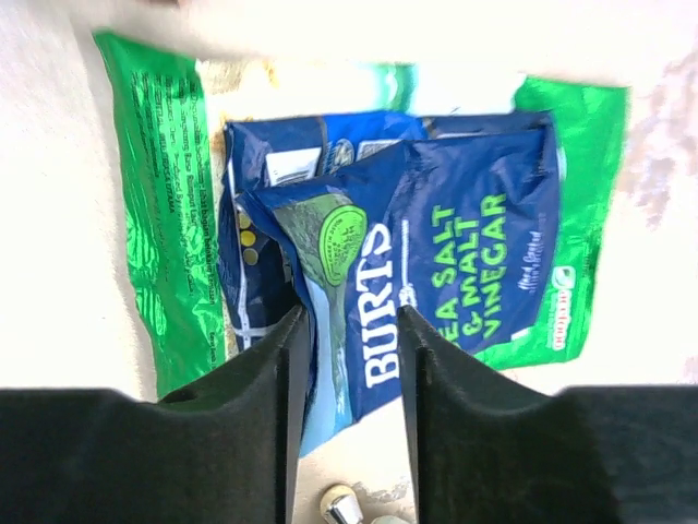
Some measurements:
[INFO] pixel (383, 501) z-depth: 31.8 centimeters
[INFO] distance pixel (109, 150) to the green packet at pixel (163, 206): 4.2 centimeters
[INFO] estimated 3D distance, pixel (383, 501) to pixel (662, 42): 36.6 centimeters
[INFO] pixel (372, 120) to pixel (466, 230) dist: 6.9 centimeters
[INFO] the green packet at pixel (163, 206) z distance from camera: 15.4 centimeters
[INFO] Distance (pixel (591, 24), pixel (236, 471)): 29.1 centimeters
